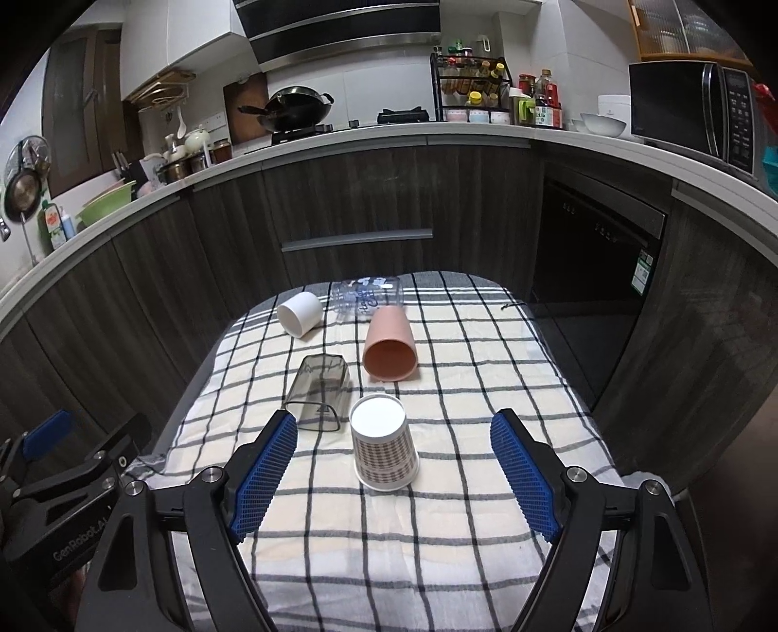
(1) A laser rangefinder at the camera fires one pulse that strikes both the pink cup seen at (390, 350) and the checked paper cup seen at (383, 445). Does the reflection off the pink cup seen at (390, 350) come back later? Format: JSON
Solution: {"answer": "yes"}
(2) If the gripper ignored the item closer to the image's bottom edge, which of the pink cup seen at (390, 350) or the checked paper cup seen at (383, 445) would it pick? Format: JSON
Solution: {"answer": "the pink cup"}
